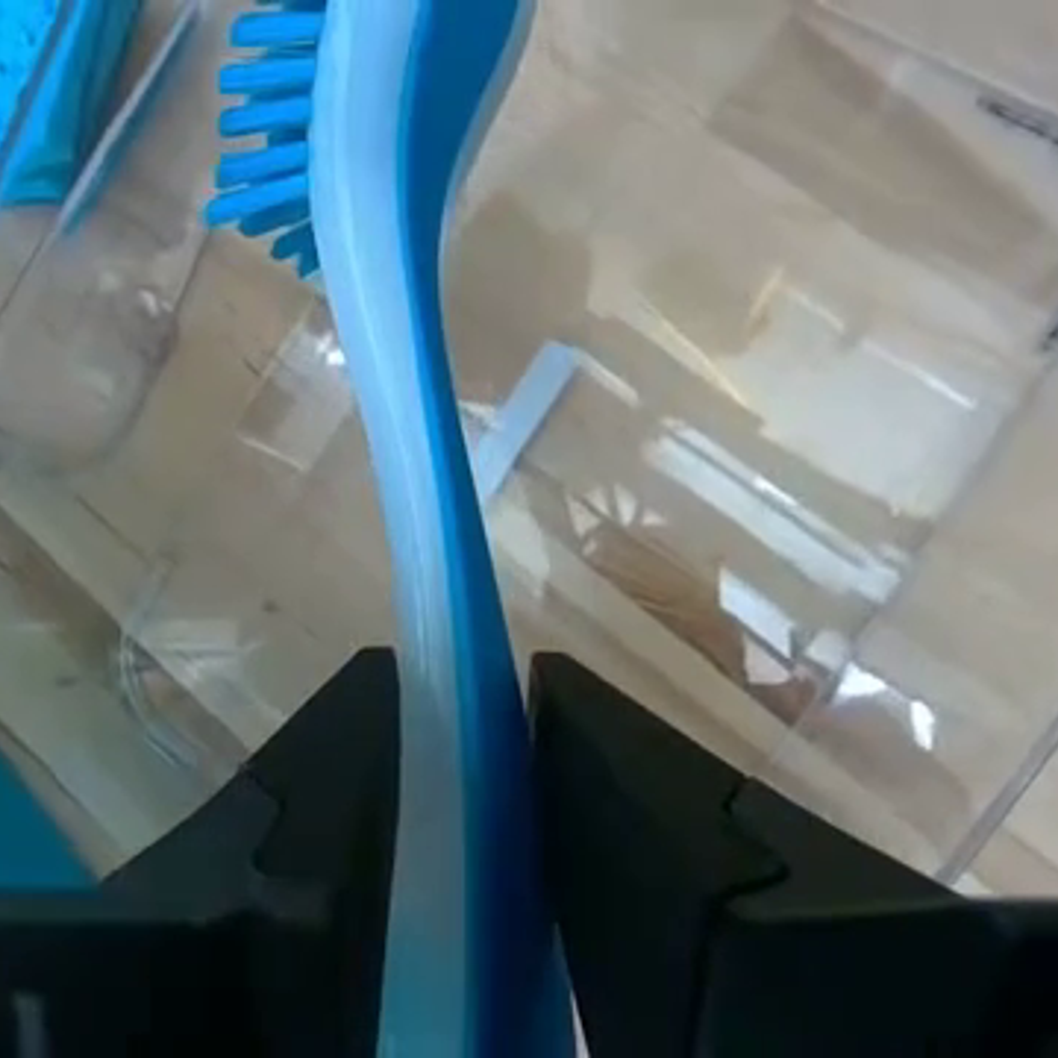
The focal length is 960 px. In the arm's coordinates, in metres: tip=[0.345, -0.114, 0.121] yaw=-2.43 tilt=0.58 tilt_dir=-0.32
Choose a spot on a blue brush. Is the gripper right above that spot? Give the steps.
Blue brush: pixel (480, 936)
Going straight down, the gripper lands at: (479, 704)
Gap right in the image ~ 0.004 m
Gap up in the image ~ -0.021 m
Image right, in the arm's axes = (cos(yaw), sin(yaw)) = (cos(-2.43), sin(-2.43)) = (-0.757, -0.653)
Image up, in the arm's axes = (-sin(yaw), cos(yaw)) = (0.653, -0.757)
Move = gap right * image right + gap up * image up = 0.004 * (-0.757, -0.653) + (-0.021) * (0.653, -0.757) = (-0.017, 0.013) m
Target = tip + move = (0.345, -0.114) + (-0.017, 0.013) = (0.328, -0.101) m
Distance to move = sqrt((-0.017)**2 + 0.013**2) = 0.021 m
Lined up (within 0.02 m)? 0.021 >= 0.02, so no
